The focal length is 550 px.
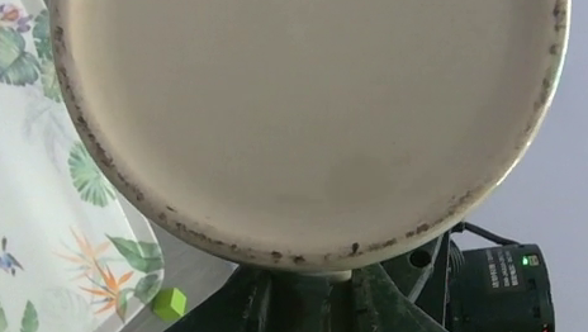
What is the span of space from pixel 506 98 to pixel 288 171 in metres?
0.03

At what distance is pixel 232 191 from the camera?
0.08m

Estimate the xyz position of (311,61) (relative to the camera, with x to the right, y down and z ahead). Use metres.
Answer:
(0.003, -0.016, 0.083)

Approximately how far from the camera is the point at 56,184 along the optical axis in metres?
0.53

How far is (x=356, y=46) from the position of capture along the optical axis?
3.26 inches

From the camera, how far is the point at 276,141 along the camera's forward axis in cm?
8.2

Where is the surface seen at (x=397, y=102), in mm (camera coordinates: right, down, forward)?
(15, -9, 81)

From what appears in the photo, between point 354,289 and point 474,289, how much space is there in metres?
0.20

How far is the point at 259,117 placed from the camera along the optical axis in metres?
0.08

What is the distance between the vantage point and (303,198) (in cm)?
8.1

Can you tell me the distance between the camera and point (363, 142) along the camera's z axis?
0.08 meters

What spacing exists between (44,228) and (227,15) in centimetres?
47.1

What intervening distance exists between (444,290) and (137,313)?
1.390 feet

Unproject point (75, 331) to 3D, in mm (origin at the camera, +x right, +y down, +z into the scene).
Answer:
(-195, 148, 491)

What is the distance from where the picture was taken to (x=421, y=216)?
7.8 cm

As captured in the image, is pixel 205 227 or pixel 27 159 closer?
pixel 205 227

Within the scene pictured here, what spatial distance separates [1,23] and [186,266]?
13.10 inches

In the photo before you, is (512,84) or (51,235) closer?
(512,84)

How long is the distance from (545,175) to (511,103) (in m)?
0.66

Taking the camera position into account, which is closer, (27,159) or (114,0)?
(114,0)

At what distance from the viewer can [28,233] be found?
1.573 ft
